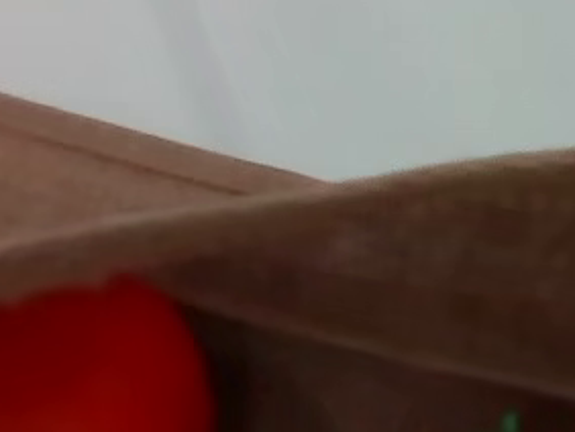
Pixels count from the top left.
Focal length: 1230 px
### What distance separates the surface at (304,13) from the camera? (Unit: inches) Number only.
19

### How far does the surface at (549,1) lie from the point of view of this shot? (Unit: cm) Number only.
52

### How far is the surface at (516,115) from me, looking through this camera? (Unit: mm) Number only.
471

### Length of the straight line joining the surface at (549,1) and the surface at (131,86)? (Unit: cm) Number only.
19

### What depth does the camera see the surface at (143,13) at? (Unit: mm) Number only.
454

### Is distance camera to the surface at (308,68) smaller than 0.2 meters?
No.

